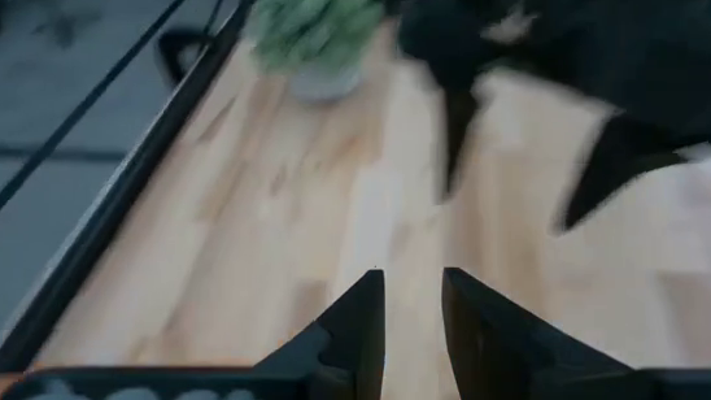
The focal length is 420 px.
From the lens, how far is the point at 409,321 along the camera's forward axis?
32.8cm

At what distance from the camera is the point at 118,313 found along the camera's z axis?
14.33 inches

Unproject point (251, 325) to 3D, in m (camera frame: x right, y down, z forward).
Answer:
(-0.084, 0.102, 0.342)

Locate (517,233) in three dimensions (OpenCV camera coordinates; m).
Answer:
(0.147, 0.030, 0.372)

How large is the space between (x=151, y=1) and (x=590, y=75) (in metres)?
3.524

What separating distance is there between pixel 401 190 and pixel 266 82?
273mm

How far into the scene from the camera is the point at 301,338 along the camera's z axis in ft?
0.226

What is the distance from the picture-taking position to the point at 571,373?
55mm

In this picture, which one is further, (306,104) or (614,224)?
(306,104)

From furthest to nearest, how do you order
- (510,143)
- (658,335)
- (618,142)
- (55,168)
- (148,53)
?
(148,53), (55,168), (510,143), (658,335), (618,142)

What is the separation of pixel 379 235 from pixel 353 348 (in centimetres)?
32.5

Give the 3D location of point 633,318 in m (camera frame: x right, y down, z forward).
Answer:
(0.215, 0.091, 0.307)

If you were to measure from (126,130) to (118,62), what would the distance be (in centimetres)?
70.1

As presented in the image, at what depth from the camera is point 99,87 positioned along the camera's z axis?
2364 mm

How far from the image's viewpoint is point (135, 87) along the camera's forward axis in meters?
2.324

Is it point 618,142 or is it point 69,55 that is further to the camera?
point 69,55

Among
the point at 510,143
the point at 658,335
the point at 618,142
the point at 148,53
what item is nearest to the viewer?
the point at 618,142

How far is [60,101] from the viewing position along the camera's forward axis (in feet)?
7.568

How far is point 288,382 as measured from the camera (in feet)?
0.116

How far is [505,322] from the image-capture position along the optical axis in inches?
2.84

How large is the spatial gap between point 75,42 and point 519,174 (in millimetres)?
3173

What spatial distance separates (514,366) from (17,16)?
13.351 feet

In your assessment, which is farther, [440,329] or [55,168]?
[55,168]
